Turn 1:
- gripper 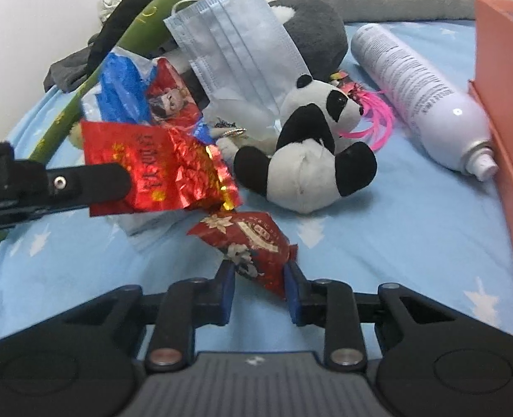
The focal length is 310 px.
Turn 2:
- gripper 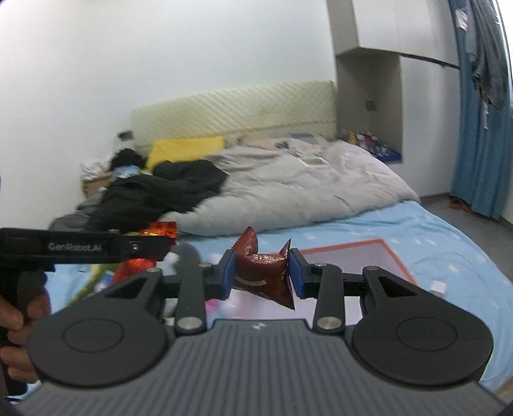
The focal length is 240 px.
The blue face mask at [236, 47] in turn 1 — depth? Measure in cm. 25.2 centimetres
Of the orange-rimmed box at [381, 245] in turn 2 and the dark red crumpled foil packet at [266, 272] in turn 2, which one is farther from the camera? the orange-rimmed box
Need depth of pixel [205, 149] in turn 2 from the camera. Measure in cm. 180.4 centimetres
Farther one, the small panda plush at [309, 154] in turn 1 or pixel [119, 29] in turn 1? pixel [119, 29] in turn 1
